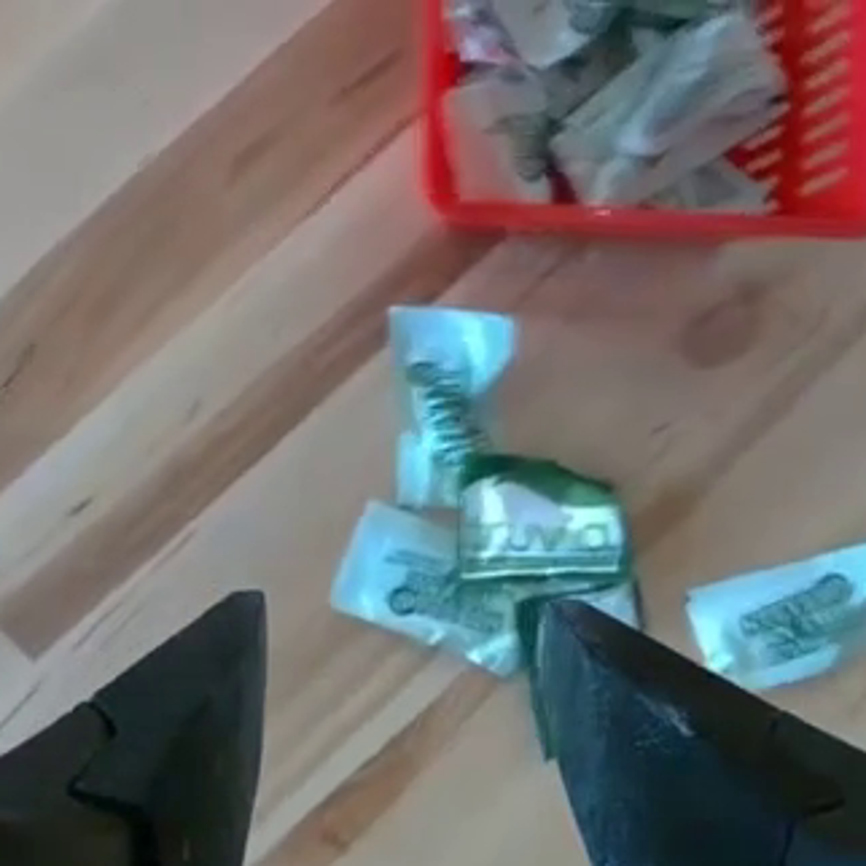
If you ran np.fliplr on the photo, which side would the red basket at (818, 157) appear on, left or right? Left
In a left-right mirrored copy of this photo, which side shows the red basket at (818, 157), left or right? Left
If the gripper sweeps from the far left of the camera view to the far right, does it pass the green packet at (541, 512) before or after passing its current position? After
